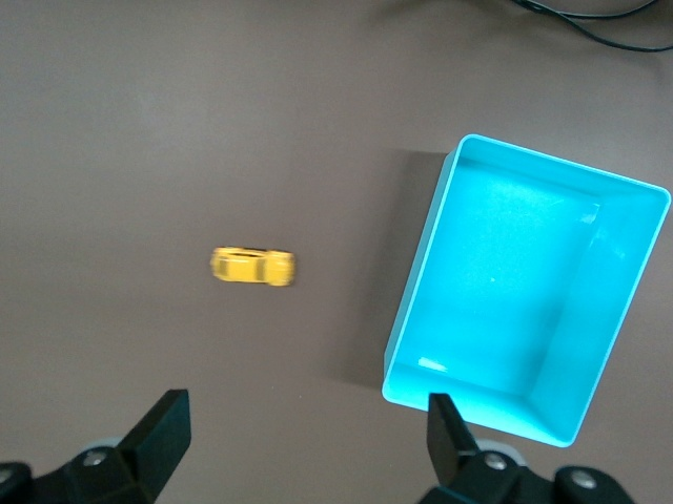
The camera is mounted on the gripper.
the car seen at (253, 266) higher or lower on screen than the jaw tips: Higher.
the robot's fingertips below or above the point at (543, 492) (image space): Above.
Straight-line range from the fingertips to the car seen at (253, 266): 394 millimetres.
